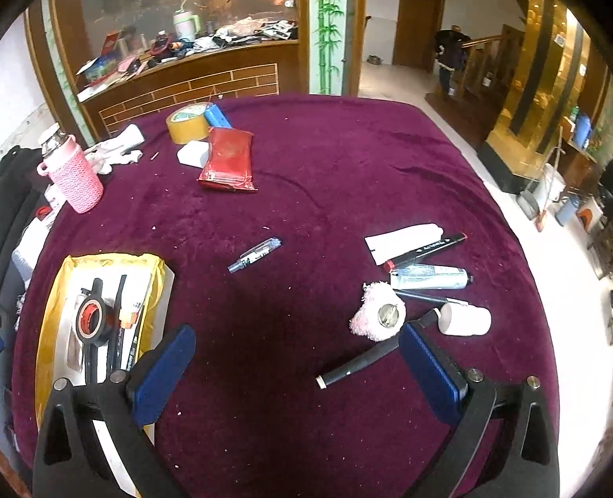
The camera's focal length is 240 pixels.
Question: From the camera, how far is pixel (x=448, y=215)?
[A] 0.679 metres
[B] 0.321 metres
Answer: B

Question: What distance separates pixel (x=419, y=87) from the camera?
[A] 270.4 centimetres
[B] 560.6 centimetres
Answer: A

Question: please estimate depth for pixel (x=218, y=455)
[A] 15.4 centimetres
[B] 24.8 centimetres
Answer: A

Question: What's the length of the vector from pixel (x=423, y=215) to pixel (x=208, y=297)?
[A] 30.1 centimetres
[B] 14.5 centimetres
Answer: A

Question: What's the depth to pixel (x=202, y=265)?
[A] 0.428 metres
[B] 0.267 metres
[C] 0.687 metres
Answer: B

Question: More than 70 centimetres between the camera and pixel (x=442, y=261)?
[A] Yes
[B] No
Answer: B

